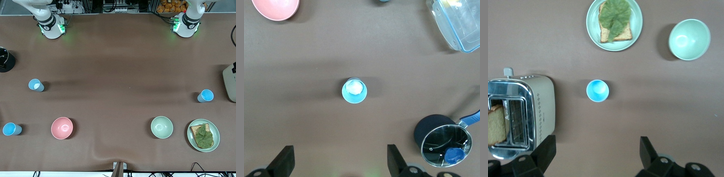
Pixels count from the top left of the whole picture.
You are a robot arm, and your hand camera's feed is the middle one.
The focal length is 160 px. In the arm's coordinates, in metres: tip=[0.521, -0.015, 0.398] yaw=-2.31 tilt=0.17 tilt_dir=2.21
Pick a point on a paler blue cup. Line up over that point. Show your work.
Paler blue cup: at (354, 90)
Going straight down, the gripper lands at: (351, 73)
Offset right in the image ≈ 0.012 m
Offset up in the image ≈ -0.057 m
Image right, in the arm's axes = (cos(yaw), sin(yaw)) = (cos(-2.31), sin(-2.31)) = (-0.674, -0.739)
Image up, in the arm's axes = (-sin(yaw), cos(yaw)) = (0.739, -0.674)
Move = offset right × image right + offset up × image up = 0.012 × (-0.674, -0.739) + (-0.057) × (0.739, -0.674) = (-0.050, 0.030) m
Goal = tip + move = (0.521, -0.015) + (-0.050, 0.030) = (0.471, 0.015) m
Length of the move = √((-0.050)² + 0.030²) = 0.058 m
Lined up before the move (within 0.02 m)? 0.058 ≥ 0.02, so no
